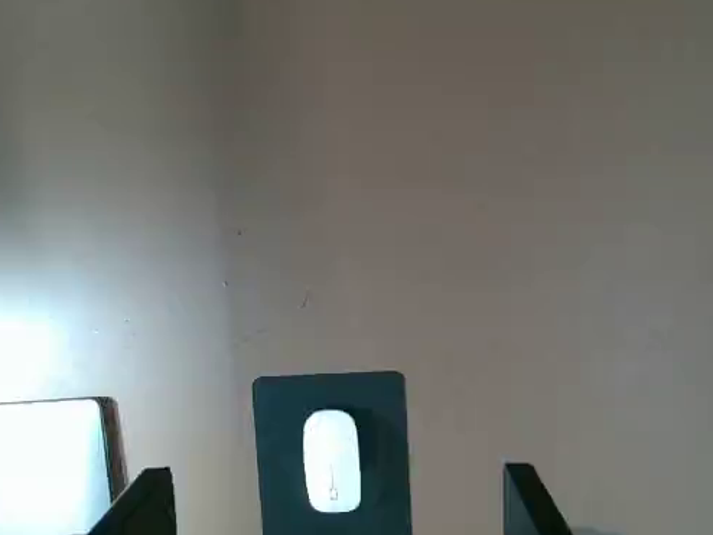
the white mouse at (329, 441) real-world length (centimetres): 10.9
